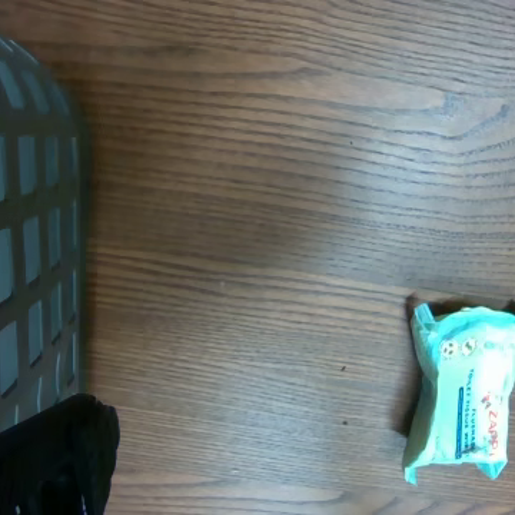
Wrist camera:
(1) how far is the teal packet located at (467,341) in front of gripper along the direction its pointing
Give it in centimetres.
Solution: 16.4 centimetres
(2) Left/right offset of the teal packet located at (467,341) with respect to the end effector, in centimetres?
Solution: right 8.6 centimetres
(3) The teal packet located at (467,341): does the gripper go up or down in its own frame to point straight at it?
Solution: down
